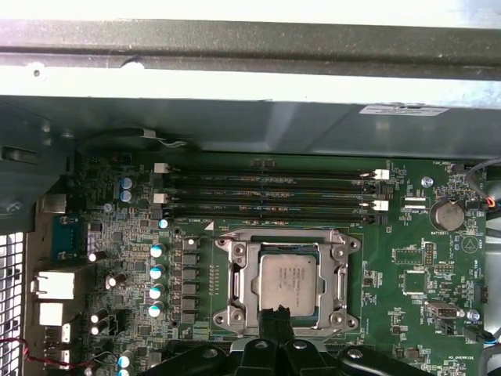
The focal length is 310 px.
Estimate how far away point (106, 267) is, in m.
0.221
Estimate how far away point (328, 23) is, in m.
0.072
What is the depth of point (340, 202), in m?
0.219
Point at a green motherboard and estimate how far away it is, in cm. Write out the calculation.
Pixel: (246, 233)
Opposite edges: (96, 262), (484, 265)
Apparent size = √((484 - 96)² + (265 - 262)²) = 388 px
Actual size ≈ 28.0 cm
Depth = focal length × actual size / apparent size = 310 × 28.0 / 388 = 22.4 cm
